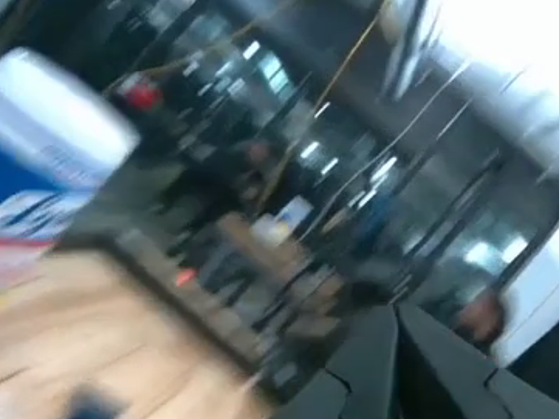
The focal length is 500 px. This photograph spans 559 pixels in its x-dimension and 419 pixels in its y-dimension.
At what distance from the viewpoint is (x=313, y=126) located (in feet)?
13.466

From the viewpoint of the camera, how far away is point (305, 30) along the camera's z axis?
13.735 ft

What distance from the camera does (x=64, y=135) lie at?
372mm

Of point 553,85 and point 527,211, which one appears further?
point 527,211

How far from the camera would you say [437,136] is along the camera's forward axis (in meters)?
3.944

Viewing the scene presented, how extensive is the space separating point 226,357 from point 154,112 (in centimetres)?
377.8

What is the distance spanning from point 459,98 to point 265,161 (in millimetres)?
1655

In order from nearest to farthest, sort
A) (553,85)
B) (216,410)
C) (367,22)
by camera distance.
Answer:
(216,410), (553,85), (367,22)

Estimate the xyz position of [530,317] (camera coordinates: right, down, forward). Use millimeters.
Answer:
(1947, 842, 3628)

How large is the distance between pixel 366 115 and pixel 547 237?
5.744 feet

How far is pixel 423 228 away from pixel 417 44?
1.401 metres

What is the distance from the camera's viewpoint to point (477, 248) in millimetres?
3759

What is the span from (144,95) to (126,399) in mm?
4081

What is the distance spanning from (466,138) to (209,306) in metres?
3.512

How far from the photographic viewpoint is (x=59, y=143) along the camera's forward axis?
0.372 meters

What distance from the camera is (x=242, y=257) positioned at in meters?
2.183

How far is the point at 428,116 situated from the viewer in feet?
13.038

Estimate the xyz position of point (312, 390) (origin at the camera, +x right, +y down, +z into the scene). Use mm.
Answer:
(4, 24, 66)

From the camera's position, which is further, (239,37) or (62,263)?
(239,37)

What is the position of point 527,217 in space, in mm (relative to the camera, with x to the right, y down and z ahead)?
(1974, 58, 3760)

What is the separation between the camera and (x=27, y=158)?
1.209 ft

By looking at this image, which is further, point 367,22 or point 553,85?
point 367,22

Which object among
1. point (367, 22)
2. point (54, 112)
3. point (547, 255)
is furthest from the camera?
point (367, 22)
